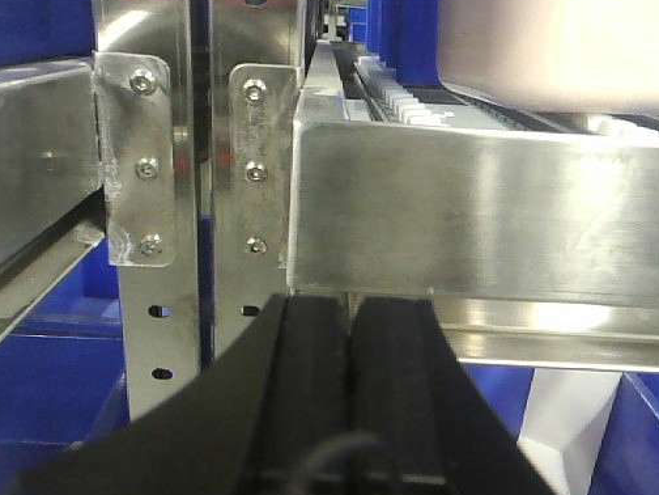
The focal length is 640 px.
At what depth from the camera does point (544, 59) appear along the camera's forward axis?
0.354 metres

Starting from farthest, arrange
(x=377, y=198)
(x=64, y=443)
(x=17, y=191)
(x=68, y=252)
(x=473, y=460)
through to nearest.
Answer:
(x=64, y=443)
(x=68, y=252)
(x=17, y=191)
(x=377, y=198)
(x=473, y=460)

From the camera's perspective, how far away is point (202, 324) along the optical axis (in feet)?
1.360

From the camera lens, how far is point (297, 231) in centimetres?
24.1

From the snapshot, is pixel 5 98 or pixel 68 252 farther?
pixel 68 252

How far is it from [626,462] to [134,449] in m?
0.962

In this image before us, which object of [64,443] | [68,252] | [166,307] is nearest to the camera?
[68,252]

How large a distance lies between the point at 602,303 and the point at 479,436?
7.91 inches

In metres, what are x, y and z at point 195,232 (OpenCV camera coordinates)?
(-0.079, -0.009, 0.385)

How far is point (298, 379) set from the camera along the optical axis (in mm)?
87

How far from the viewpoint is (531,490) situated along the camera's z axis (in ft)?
0.217

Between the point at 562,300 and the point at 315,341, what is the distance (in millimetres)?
183

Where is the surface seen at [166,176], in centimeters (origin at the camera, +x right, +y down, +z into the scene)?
(-9.1, -4.0, 36.3)

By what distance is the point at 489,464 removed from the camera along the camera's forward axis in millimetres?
71

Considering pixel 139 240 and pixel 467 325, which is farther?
pixel 139 240

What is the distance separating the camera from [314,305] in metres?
0.110

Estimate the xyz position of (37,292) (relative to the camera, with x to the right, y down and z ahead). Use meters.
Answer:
(-0.133, 0.020, 0.301)

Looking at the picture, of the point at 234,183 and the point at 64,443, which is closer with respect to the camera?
the point at 234,183

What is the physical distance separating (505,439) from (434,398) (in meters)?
0.010

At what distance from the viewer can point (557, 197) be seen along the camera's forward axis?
0.239m

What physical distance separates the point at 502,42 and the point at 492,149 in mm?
183

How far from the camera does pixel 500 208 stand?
239 millimetres

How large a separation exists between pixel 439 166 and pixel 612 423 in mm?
824
